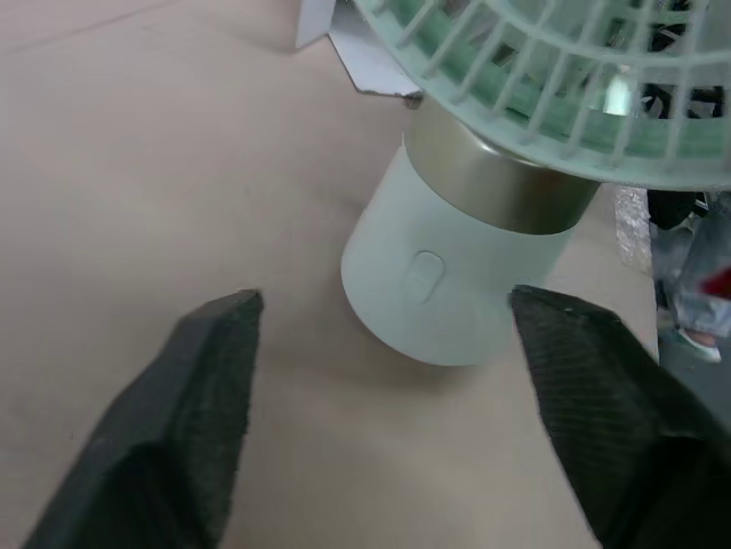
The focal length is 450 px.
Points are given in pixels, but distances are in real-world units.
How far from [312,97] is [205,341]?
0.27 metres

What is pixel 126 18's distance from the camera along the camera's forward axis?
0.30 m

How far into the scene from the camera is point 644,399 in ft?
0.20

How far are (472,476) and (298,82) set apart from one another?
0.873ft

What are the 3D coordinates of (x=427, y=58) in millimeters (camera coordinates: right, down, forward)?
(14, -49, 103)

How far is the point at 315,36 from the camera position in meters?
0.35

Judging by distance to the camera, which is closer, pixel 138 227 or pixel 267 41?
pixel 138 227

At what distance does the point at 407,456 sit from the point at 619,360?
10.8 cm

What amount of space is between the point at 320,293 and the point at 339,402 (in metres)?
0.05

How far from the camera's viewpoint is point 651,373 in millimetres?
64

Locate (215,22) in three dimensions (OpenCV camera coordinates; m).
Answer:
(-0.111, -0.184, 0.330)

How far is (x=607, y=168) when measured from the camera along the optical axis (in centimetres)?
9.6

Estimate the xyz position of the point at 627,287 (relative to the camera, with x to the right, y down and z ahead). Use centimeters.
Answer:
(15.9, 0.8, 27.4)

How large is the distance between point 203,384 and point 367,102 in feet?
0.96

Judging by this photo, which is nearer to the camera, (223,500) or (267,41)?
(223,500)

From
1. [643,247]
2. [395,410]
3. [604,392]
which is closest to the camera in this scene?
[604,392]

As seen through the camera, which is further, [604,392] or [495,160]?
[495,160]

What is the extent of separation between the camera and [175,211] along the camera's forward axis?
20.2 cm

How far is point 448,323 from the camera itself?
165 mm

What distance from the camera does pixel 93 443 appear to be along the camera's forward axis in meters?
0.06

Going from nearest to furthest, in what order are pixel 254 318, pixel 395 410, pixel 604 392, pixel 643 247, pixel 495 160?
pixel 604 392 < pixel 254 318 < pixel 495 160 < pixel 395 410 < pixel 643 247

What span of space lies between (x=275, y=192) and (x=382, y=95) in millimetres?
148

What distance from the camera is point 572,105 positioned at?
10.0 centimetres
